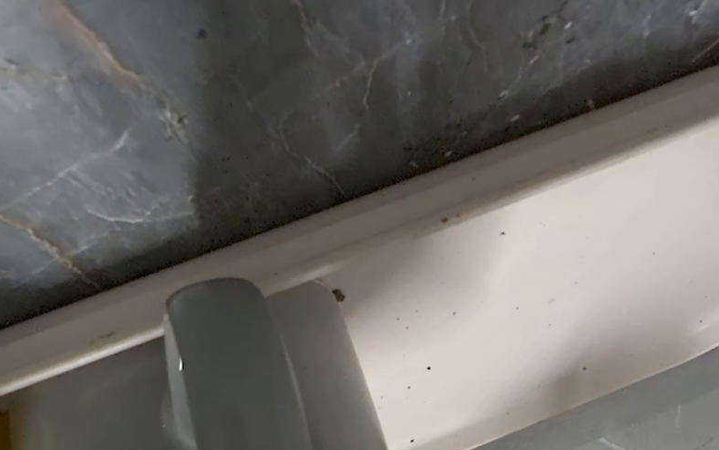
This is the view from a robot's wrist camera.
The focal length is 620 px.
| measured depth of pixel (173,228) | 112 mm |
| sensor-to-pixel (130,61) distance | 78 mm |
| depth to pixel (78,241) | 105 mm |
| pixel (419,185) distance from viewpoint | 120 mm |
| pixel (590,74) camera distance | 123 mm |
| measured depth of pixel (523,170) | 119 mm |
